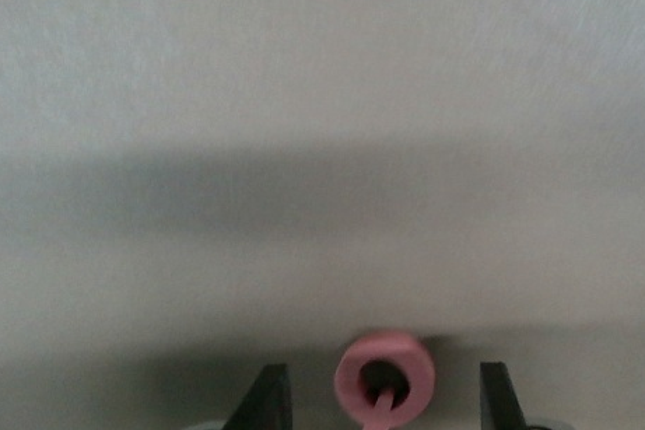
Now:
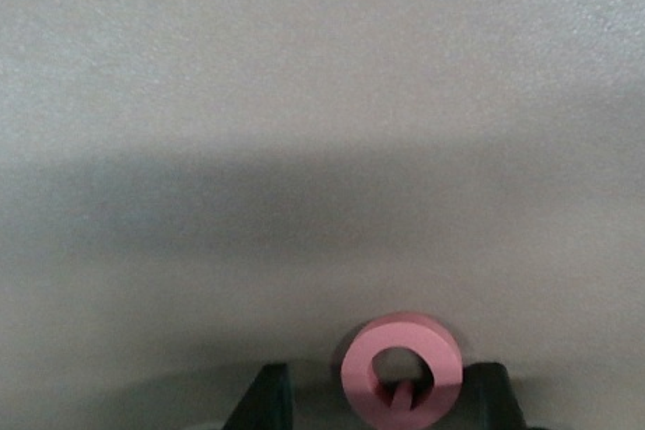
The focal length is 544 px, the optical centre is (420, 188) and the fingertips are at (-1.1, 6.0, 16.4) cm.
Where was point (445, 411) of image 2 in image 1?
[422, 409]
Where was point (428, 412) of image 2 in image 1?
[407, 411]
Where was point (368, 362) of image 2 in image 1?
[358, 363]
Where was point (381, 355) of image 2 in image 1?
[370, 358]
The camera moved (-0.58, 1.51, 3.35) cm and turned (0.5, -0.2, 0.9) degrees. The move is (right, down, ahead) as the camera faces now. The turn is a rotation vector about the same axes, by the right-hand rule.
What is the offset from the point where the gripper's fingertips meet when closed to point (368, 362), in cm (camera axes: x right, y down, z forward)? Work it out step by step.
Match in image 1: (358, 363)
Lens distortion: small, but there's too little parallax to triangulate reliably
Depth by eye ≈ 14.4 cm
Right of the camera = (x − centre x) × depth ÷ focal length = (368 − 420) × 14.4 ÷ 544 = -1.4 cm
Down from the camera = (y − centre y) × depth ÷ focal length = (362 − 188) × 14.4 ÷ 544 = 4.6 cm
From the fingertips = (right, down, depth) − fingertips = (-1.4, 4.6, 14.4) − (-1.1, 6.0, 16.4) = (-0.3, -1.4, -2.0) cm
Between the fingers? maybe
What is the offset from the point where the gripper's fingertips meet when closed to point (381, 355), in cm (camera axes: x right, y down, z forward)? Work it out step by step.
Match in image 1: (370, 358)
Lens distortion: small, but there's too little parallax to triangulate reliably
Depth by eye ≈ 15.2 cm
Right of the camera = (x − centre x) × depth ÷ focal length = (381 − 420) × 15.2 ÷ 544 = -1.1 cm
Down from the camera = (y − centre y) × depth ÷ focal length = (355 − 188) × 15.2 ÷ 544 = 4.7 cm
From the fingertips = (right, down, depth) − fingertips = (-1.1, 4.7, 15.2) − (-1.1, 6.0, 16.4) = (0.0, -1.3, -1.2) cm
Between the fingers? maybe
